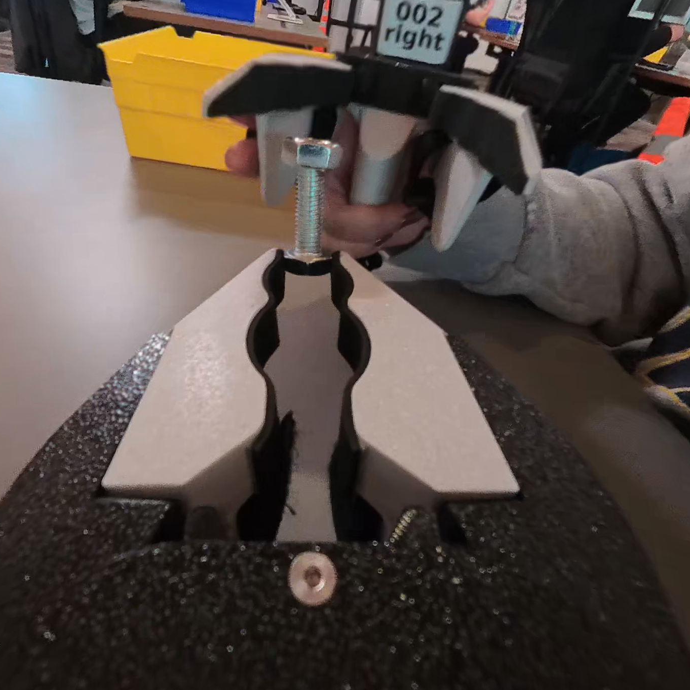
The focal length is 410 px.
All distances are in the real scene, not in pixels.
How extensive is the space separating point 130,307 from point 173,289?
0.099ft

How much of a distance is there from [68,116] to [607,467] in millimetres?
628

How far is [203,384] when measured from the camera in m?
0.081

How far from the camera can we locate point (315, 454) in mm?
199

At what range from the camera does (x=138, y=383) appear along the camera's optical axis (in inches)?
3.13

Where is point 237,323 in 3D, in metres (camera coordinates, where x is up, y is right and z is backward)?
(0.006, -0.026, -0.096)

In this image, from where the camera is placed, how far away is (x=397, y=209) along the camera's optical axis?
209 mm

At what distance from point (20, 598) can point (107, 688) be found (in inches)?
0.72

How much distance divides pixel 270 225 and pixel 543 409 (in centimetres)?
24.8

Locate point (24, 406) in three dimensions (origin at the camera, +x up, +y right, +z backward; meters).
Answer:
(-0.028, -0.149, -0.181)

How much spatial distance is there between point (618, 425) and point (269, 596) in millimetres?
264

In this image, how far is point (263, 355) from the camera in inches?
4.12

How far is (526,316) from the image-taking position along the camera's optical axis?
12.71 inches

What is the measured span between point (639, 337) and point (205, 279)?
0.323m

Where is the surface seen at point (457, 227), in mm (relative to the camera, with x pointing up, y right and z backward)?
(46, 43, -158)

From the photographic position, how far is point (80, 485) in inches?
2.48

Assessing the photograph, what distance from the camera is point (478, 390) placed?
85 millimetres

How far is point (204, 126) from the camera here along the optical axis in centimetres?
37.1
